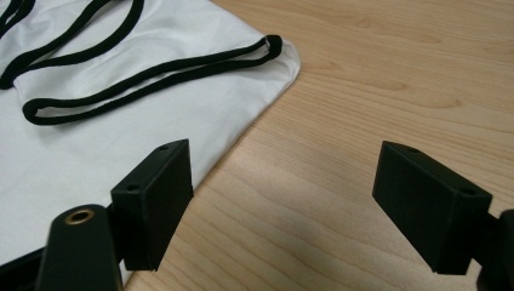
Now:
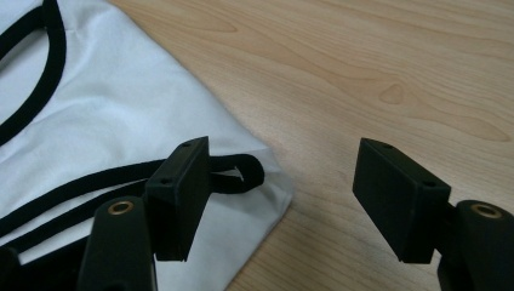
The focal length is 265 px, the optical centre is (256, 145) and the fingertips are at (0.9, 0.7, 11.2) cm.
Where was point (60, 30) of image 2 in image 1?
out of view
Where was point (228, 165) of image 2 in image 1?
[257, 44]
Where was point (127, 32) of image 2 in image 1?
out of view
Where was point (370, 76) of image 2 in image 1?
[348, 15]
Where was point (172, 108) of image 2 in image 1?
[217, 30]
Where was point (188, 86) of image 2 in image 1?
[228, 16]
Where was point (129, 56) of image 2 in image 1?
[186, 3]
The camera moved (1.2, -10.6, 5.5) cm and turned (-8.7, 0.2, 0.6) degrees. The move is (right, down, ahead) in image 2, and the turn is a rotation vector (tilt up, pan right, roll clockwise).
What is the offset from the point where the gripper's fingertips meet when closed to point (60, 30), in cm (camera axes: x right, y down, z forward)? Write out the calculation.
Same point in image 1: out of view, so can't triangulate
Depth by eye ≈ 17.2 cm
Right of the camera ≈ -12.9 cm
Down from the camera ≈ -7.5 cm
From the fingertips = (right, down, depth) − fingertips = (-12.9, -7.5, 17.2) − (0.9, 0.7, 11.2) = (-13.8, -8.2, 6.0) cm
Between the fingers? no
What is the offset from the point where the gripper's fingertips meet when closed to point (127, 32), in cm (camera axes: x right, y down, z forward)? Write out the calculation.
Same point in image 1: out of view, so can't triangulate
Depth by eye ≈ 16.7 cm
Right of the camera = (x − centre x) × depth / focal length = (127 − 256) × 16.7 / 265 = -8.1 cm
Down from the camera = (y − centre y) × depth / focal length = (32 − 145) × 16.7 / 265 = -7.1 cm
From the fingertips = (right, down, depth) − fingertips = (-8.1, -7.1, 16.7) − (0.9, 0.7, 11.2) = (-9.0, -7.8, 5.5) cm
Between the fingers? no
